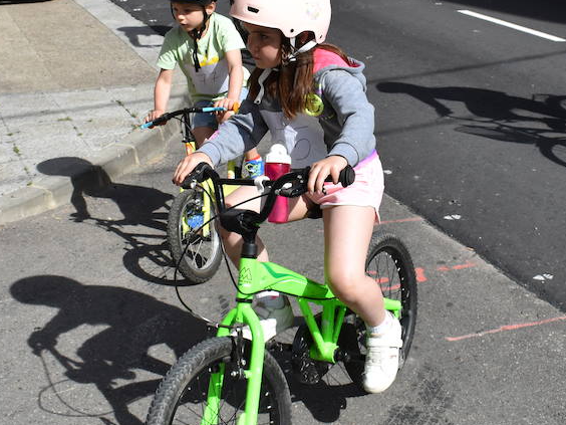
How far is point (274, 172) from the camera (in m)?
3.36
